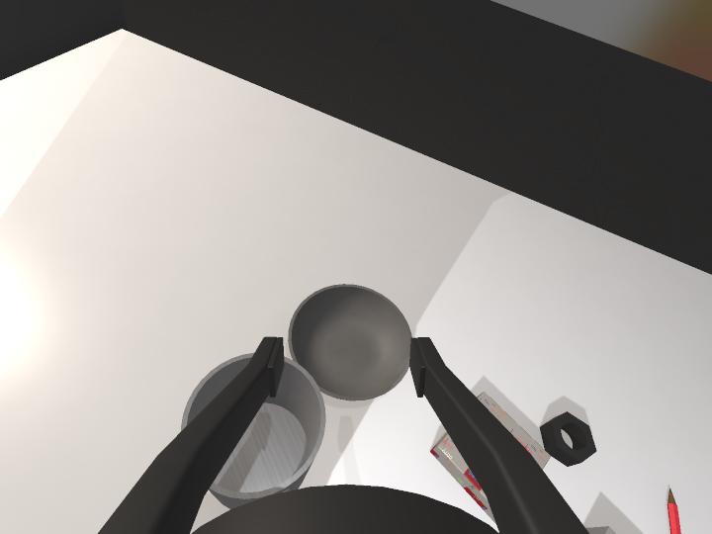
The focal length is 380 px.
Prompt: Would moving the gripper 10 cm in its pointing direction leave it still before the bowl at column 350, row 341? Answer in JSON.
Response: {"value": true}

Prompt: Would moving the gripper 5 cm in its pointing direction leave it still before the mug at column 267, row 435? Answer in JSON.
Response: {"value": true}

Prompt: Would moving the gripper 10 cm in its pointing direction leave it still before the point at column 338, row 405? Answer in JSON.
Response: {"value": true}

Prompt: Would moving the gripper 30 cm in its pointing direction leave it still before the nut at column 576, row 436? Answer in JSON.
Response: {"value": false}

Prompt: Would moving the gripper 40 cm in its pointing direction leave it still before the point at column 685, row 447? Answer in JSON.
Response: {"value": false}

